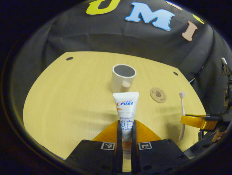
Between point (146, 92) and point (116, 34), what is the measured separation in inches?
22.61

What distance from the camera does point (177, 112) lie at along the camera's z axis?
0.882 ft

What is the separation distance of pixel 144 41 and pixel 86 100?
2.130 feet

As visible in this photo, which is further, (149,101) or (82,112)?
(149,101)

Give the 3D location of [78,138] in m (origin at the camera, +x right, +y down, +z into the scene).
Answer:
(-0.122, 0.170, 0.168)

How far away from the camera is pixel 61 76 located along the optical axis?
347mm

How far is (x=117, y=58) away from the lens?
552 mm

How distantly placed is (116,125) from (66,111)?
0.210 meters

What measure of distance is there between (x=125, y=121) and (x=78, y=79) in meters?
0.321

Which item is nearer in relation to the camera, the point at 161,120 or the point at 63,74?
the point at 161,120

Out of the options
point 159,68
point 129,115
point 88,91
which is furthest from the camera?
point 159,68

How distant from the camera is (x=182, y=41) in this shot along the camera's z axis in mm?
396

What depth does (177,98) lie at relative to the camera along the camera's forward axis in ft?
1.108

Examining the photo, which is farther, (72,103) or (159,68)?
(159,68)

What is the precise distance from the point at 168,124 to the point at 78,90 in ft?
1.324

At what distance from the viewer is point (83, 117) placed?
0.731 ft

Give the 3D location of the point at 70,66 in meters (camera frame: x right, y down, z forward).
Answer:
(-0.303, -0.157, 0.424)

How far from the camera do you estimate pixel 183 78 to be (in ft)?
1.743

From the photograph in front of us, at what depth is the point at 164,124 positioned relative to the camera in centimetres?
22.7

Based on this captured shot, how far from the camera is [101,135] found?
0.090 meters

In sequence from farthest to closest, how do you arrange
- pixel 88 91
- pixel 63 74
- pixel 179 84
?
1. pixel 179 84
2. pixel 63 74
3. pixel 88 91

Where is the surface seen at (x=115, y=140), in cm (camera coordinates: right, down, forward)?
(-0.3, 7.5, 7.6)

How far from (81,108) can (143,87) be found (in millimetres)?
296
